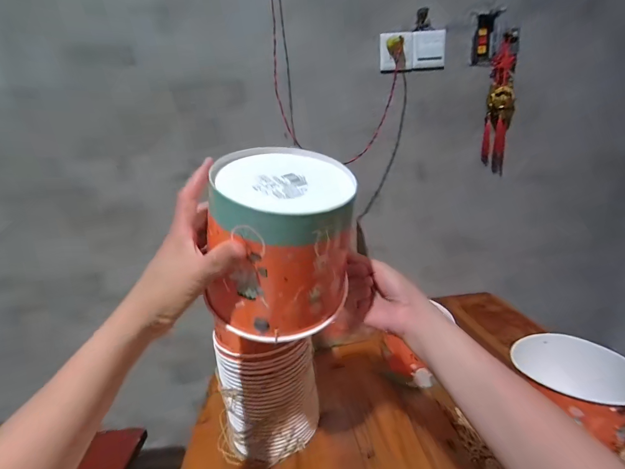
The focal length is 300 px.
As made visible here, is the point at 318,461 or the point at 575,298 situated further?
the point at 575,298

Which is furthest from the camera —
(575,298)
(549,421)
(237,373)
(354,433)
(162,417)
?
(575,298)

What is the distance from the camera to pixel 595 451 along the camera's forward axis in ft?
0.769

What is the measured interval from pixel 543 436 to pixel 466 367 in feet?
0.236

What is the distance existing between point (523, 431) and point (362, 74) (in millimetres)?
804

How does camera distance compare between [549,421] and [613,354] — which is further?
[613,354]

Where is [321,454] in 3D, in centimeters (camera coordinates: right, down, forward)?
(1.4, 36.5, 49.1)

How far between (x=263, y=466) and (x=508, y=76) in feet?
3.362

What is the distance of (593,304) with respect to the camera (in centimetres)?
108.2

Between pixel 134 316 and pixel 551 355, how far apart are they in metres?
0.654

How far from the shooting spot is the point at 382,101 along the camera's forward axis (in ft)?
2.617

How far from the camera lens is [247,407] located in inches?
18.55

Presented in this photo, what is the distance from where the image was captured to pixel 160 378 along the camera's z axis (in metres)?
1.050

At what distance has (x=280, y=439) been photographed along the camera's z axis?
48.6 centimetres

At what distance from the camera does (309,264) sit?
24.8 cm

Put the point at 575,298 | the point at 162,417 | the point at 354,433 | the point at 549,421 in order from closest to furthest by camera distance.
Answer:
1. the point at 549,421
2. the point at 354,433
3. the point at 162,417
4. the point at 575,298

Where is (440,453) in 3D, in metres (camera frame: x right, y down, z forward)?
(0.206, 0.352, 0.476)

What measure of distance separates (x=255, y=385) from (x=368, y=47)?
31.80 inches

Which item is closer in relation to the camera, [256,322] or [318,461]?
[256,322]

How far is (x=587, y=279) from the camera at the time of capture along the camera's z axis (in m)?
1.050

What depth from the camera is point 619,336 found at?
106.9cm

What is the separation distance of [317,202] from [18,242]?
3.816 ft

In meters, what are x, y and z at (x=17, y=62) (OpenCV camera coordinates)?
(-0.772, -0.450, 0.773)
